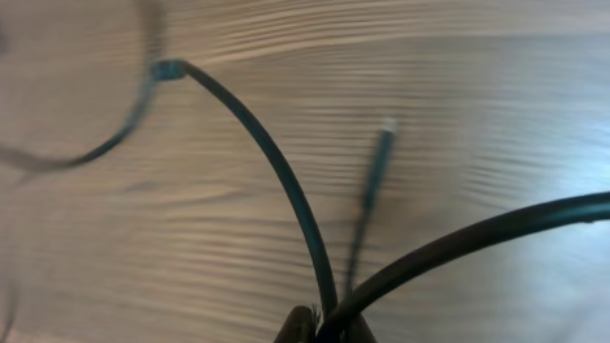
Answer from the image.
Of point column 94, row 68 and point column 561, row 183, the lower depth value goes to point column 561, row 183.
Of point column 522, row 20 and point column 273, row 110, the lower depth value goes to point column 522, row 20.
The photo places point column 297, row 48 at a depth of 10.1 in.
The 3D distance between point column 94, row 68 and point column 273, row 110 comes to 5.9 in.
